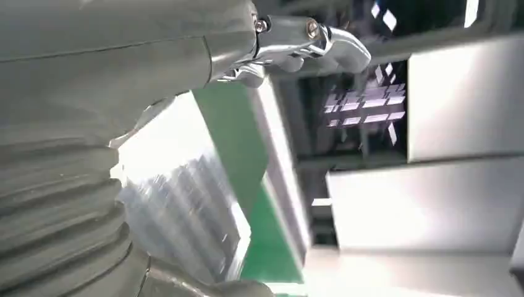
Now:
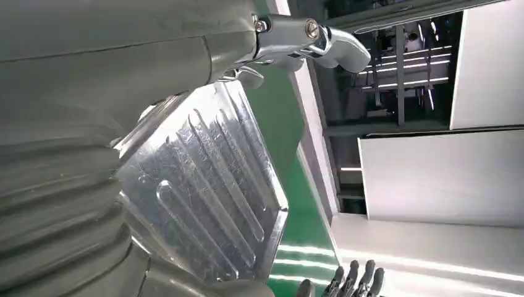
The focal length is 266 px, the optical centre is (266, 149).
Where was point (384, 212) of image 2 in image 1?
[355, 244]
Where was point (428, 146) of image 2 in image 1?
[391, 178]
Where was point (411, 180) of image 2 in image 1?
[378, 211]
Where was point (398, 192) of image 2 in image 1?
[367, 224]
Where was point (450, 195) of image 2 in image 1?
[416, 225]
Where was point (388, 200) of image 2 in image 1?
[358, 232]
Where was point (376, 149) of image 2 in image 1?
[344, 182]
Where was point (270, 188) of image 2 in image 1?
[230, 217]
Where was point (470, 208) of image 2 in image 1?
[434, 237]
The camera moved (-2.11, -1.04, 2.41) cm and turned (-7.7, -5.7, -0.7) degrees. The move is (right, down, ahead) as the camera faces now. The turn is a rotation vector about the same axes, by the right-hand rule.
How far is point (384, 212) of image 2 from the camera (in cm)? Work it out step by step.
In image 1: (355, 244)
Lens distortion: small
Without the rotation = (355, 244) rotated by (7.7, 5.7, 0.7) degrees = (380, 209)
Disparity in x = 380 - 384 = -4 px, too small to triangulate
Depth ≈ 263.5 cm
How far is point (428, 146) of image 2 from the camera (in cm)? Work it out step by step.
In image 1: (391, 178)
Lens distortion: small
Without the rotation = (391, 178) rotated by (7.7, 5.7, 0.7) degrees = (424, 144)
Disparity in x = 424 - 428 = -4 px, too small to triangulate
Depth ≈ 220.3 cm
